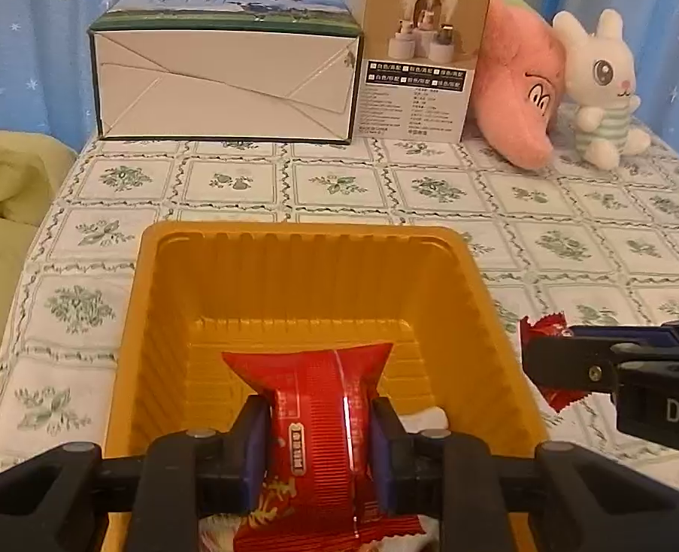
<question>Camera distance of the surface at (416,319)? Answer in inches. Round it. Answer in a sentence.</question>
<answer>In this image, the depth of the surface at (416,319) is roughly 16in.</answer>
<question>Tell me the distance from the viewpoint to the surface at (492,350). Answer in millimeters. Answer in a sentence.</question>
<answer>From the lens, the surface at (492,350) is about 308mm away.</answer>
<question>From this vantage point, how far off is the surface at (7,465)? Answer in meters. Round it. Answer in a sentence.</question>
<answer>The depth of the surface at (7,465) is 0.27m.</answer>
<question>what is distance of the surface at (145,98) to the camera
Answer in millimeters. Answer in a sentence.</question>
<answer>From the viewpoint of this photo, the surface at (145,98) is 527mm away.</answer>
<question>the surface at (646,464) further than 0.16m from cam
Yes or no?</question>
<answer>yes</answer>
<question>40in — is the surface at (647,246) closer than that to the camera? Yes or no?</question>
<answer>yes</answer>
